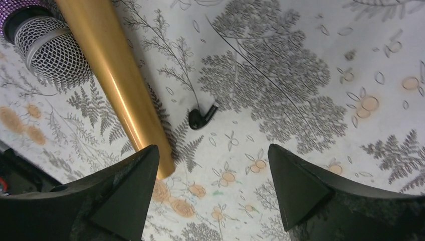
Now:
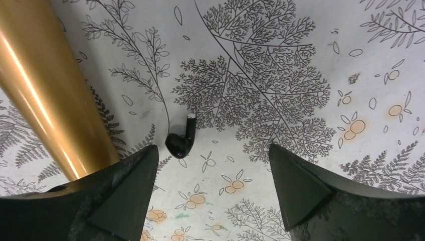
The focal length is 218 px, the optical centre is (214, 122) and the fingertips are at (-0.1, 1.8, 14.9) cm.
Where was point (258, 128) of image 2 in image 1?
[269, 109]
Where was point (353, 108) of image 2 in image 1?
[359, 84]
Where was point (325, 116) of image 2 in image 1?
[330, 94]
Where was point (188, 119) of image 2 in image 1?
[212, 106]
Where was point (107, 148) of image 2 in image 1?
[158, 130]
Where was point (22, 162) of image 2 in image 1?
[112, 140]
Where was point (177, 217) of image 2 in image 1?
[214, 194]
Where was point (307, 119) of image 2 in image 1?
[313, 99]
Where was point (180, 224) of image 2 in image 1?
[217, 201]
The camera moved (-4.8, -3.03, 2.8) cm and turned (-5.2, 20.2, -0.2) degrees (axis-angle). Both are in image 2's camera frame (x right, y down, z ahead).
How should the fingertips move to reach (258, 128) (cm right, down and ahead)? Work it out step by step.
In image 1: (269, 109)
Lens distortion: small
With the camera's turn undone = (269, 109) rotated by (5.2, -20.2, 0.2) degrees = (191, 89)
Shift in x = 191 - 258 = -67 px
Pixels from centre = 191 - 214 = -23 px
Depth = (focal length * move right - pixels from centre * move ahead) / shift = (218 * (-4.8) - (-23) * 2.8) / (-67) = (-1046.4 - (-64.4)) / (-67) = -982 / (-67) = 14.7 cm
Right of the camera = (x - centre x) * depth / focal length = (258 - 214) * 14.7 / 218 = 3.0 cm
Down from the camera = (y - centre y) * depth / focal length = (128 - 122) * 14.7 / 218 = 0.4 cm
From the fingertips = (right, down, depth) - fingertips = (3.0, 0.4, 14.7) - (-0.1, 1.8, 14.9) = (3.1, -1.4, -0.2) cm
Would closing now pinch that exact spot? maybe
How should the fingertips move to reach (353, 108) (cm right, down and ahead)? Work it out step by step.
In image 1: (359, 84)
Lens distortion: small
With the camera's turn undone = (359, 84) rotated by (5.2, -20.2, 0.2) degrees = (268, 71)
Shift in x = 268 - 353 = -85 px
Pixels from centre = 268 - 214 = 54 px
Depth = (focal length * move right - pixels from centre * move ahead) / shift = (218 * (-4.8) - 54 * 2.8) / (-85) = (-1046.4 - 151.2) / (-85) = -1197.6 / (-85) = 14.1 cm
Right of the camera = (x - centre x) * depth / focal length = (353 - 214) * 14.1 / 218 = 9.0 cm
Down from the camera = (y - centre y) * depth / focal length = (108 - 122) * 14.1 / 218 = -0.9 cm
From the fingertips = (right, down, depth) - fingertips = (9.0, -0.9, 14.1) - (-0.1, 1.8, 14.9) = (9.1, -2.7, -0.8) cm
Would closing now pinch that exact spot? no
